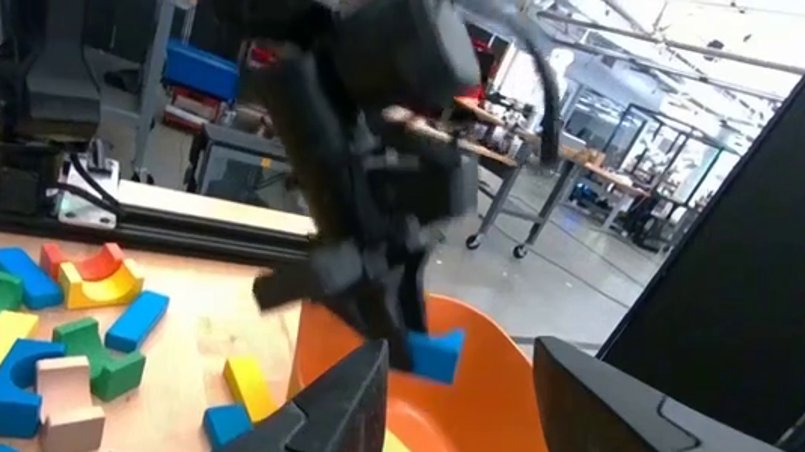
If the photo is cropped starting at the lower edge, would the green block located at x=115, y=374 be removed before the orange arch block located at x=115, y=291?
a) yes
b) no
a) yes
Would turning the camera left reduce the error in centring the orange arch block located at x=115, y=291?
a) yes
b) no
a) yes
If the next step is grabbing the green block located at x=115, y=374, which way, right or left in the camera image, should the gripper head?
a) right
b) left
b) left
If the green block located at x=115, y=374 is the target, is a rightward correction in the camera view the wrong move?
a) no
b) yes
b) yes
